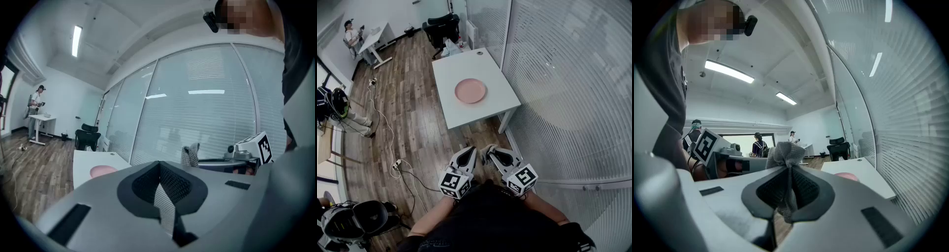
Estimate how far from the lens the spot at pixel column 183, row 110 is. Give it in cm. Around 61.7 centimetres
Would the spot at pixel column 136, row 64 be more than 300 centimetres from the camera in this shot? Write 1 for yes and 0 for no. 0
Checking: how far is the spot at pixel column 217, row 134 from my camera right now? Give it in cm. Around 43.5 centimetres
